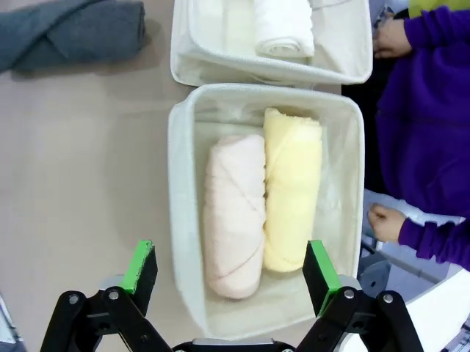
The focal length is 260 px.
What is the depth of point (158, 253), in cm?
36.0
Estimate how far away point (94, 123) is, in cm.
30.8
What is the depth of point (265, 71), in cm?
26.4
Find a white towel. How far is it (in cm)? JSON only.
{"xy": [283, 28], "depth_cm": 29.4}
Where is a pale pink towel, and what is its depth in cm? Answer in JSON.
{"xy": [233, 213], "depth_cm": 32.0}
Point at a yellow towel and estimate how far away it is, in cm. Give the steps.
Pixel: (291, 187)
Edge pixels: (265, 190), (317, 190)
Size in the image = 317 − 265 = 52 px
Actual size ≈ 6.9 cm
Distance from the camera = focal length × actual size ÷ size in the image = 260 × 6.9 ÷ 52 = 34.5 cm
